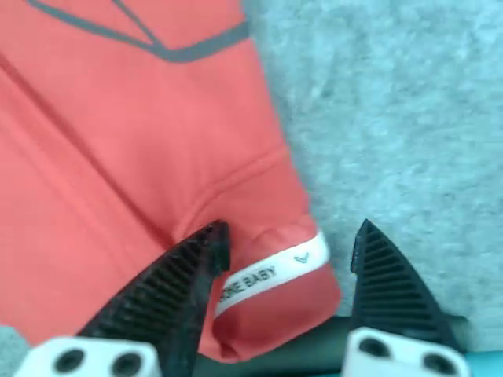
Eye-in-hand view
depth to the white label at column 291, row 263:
0.127 m
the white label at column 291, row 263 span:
0.044 m
